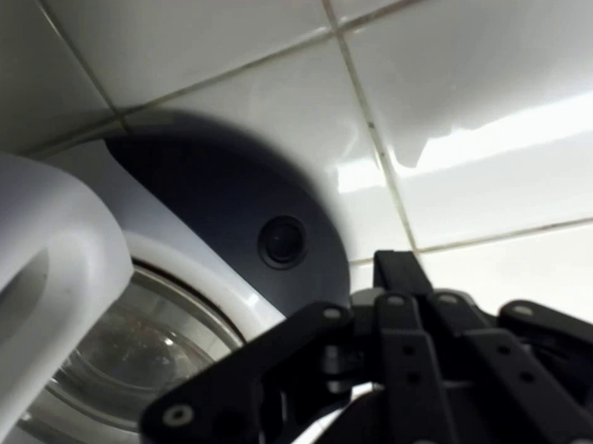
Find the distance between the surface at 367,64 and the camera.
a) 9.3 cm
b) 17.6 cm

b

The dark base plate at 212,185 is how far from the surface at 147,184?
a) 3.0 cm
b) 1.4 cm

a

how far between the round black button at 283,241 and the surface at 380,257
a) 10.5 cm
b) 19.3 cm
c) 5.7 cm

c

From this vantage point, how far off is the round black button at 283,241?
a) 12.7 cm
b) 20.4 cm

b

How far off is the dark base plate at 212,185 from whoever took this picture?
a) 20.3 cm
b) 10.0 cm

a

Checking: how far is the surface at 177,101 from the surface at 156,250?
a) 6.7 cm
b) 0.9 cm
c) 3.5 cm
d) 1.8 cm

a

